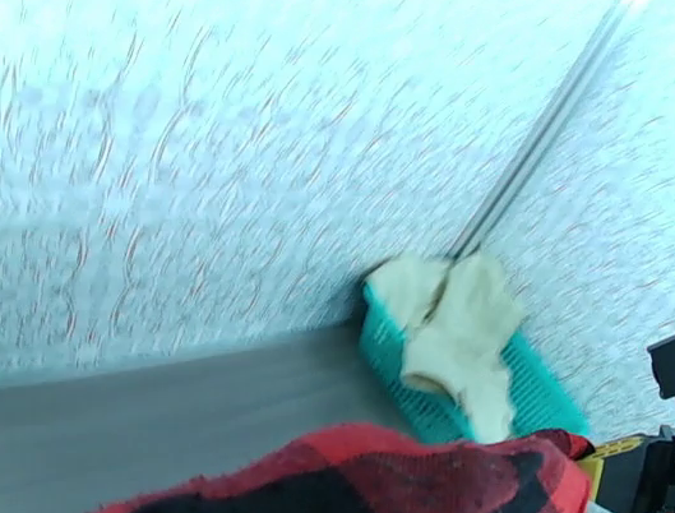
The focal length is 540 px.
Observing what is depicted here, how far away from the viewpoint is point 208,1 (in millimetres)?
367

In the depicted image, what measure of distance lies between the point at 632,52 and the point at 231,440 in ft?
2.582

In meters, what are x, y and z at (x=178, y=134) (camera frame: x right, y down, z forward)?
(-0.137, -0.106, 0.441)

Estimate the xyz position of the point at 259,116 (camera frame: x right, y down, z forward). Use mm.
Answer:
(-71, -129, 480)

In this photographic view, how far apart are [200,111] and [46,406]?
1.169ft

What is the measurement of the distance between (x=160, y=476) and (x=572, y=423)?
0.632 meters

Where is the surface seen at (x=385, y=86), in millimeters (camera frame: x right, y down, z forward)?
(51, -180, 545)

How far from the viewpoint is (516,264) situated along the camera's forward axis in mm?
851

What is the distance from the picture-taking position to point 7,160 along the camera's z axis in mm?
349

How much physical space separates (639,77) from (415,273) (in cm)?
48.4

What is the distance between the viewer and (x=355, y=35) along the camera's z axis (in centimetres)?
47.3

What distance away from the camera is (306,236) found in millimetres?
650

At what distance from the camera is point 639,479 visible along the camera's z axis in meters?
0.320

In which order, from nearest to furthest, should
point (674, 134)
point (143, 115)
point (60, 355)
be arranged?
point (143, 115) → point (60, 355) → point (674, 134)

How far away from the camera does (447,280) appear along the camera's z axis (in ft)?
2.840

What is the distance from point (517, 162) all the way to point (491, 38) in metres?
0.268

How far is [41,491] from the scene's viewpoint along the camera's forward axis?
0.423m

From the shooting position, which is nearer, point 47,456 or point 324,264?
point 47,456

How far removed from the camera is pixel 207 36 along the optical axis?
38.8cm

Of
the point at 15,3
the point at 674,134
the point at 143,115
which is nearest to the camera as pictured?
the point at 15,3

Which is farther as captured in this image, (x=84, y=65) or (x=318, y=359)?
(x=318, y=359)

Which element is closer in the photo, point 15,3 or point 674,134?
point 15,3

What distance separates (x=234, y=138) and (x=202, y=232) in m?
0.113
